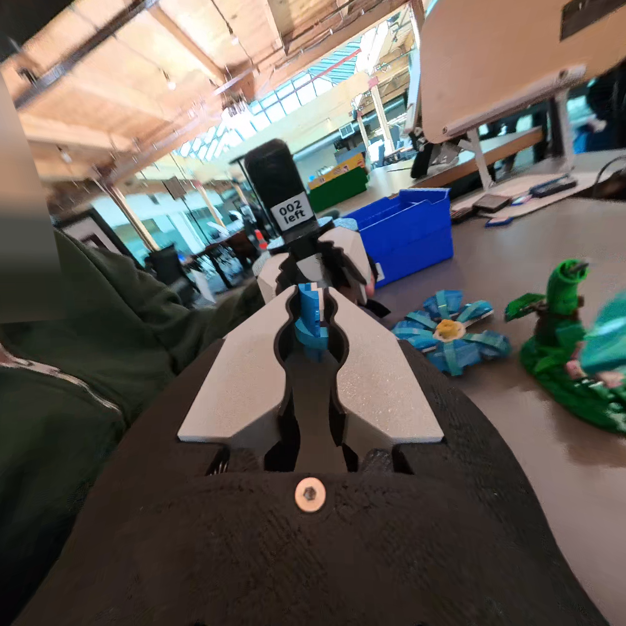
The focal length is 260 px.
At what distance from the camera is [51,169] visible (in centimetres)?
456.9

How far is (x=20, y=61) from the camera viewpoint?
112.90 inches

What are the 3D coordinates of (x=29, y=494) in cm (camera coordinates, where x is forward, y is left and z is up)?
(20.1, 21.7, -13.9)

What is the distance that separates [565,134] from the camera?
1.415ft

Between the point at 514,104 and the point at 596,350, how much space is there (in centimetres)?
50.4

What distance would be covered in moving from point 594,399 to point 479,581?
19.3 cm

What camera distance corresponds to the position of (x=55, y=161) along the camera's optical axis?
4.63 m

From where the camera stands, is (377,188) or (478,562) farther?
(377,188)

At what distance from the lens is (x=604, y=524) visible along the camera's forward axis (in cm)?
12.2

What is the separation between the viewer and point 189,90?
4966 millimetres

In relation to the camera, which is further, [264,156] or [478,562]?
[264,156]

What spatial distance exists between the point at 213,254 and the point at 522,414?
4994 mm

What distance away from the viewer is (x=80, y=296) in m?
0.31

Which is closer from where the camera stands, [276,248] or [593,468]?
[593,468]

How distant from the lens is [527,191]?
49.6 cm

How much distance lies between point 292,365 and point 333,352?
250 mm

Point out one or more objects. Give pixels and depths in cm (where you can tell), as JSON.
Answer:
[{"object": "green plant model", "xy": [572, 342]}, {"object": "blue bin", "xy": [413, 237], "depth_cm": 39.9}, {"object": "blue brick flower", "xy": [450, 333], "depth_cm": 25.4}]

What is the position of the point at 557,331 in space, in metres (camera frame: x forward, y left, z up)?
(0.190, -0.177, -0.013)
